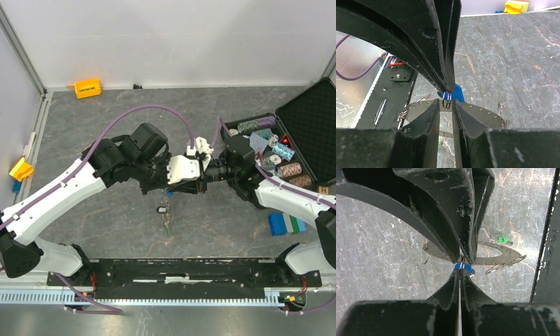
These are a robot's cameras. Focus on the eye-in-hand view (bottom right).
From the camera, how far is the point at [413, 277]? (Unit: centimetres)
It's 41.2 centimetres away.
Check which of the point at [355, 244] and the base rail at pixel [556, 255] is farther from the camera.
The point at [355, 244], I'd say.
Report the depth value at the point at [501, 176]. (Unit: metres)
That's 0.298 metres.
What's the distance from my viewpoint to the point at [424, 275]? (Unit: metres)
Close to 0.403 metres.
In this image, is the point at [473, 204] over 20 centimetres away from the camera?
No.
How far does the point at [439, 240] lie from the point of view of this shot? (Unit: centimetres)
Estimated at 11.7 centimetres.
